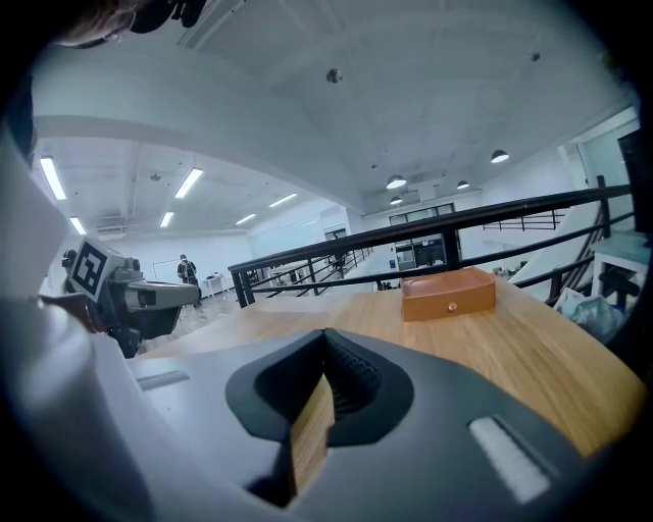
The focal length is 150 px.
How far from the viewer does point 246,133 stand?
1.39 metres

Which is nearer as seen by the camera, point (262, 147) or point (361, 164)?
point (262, 147)

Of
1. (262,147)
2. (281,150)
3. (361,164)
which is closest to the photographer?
(262,147)

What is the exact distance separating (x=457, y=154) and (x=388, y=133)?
2.81 metres

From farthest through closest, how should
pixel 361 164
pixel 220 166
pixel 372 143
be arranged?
pixel 361 164, pixel 372 143, pixel 220 166

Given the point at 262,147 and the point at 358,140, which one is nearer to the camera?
the point at 262,147

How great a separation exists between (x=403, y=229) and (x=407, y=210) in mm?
5801

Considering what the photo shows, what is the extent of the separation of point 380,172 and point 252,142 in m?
4.14

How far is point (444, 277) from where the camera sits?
15.16 inches

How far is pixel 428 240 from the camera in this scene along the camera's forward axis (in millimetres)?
5410

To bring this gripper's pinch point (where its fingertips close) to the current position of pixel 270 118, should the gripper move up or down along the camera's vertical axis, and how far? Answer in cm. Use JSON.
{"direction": "up", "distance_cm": 201.2}

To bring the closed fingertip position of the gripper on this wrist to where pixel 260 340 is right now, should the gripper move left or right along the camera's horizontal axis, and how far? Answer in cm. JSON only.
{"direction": "left", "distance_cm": 20.2}

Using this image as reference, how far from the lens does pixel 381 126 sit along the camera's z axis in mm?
2637

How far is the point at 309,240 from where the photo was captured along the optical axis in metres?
5.32

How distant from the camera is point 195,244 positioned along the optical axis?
446.2 cm

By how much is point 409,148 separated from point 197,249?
737.8 cm

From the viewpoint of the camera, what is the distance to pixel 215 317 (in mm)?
2836

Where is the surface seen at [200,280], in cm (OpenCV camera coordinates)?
(-443.9, 91.6, 446.0)

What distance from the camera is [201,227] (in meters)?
4.64

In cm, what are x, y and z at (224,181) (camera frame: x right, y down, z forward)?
(-259.3, -184.7, 326.9)

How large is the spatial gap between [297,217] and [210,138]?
4.50 metres

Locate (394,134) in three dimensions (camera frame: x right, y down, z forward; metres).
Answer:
(1.543, -2.789, 2.850)

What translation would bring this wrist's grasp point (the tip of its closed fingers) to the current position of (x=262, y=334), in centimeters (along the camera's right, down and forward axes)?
(-20.9, 21.5, 35.1)

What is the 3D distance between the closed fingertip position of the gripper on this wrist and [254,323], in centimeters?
58.2

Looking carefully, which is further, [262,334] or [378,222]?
[378,222]

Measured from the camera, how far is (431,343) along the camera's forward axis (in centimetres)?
25.6

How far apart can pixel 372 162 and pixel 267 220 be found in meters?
4.25
